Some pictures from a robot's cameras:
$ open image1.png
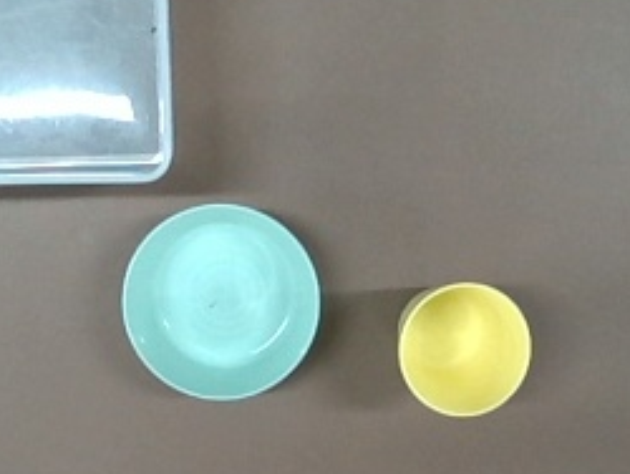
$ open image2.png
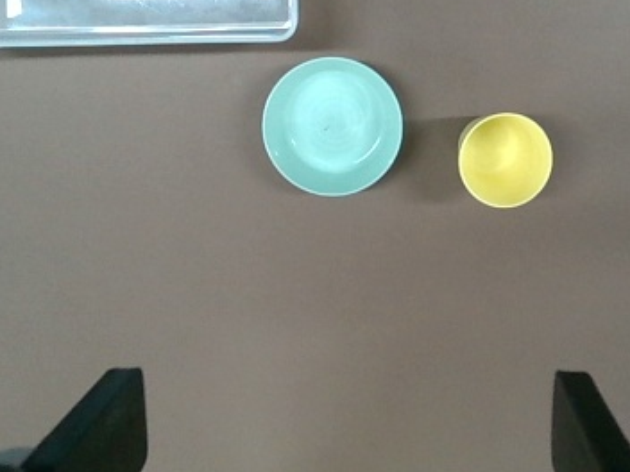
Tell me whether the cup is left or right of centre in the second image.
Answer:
right
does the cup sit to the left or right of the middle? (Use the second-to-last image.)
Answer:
right
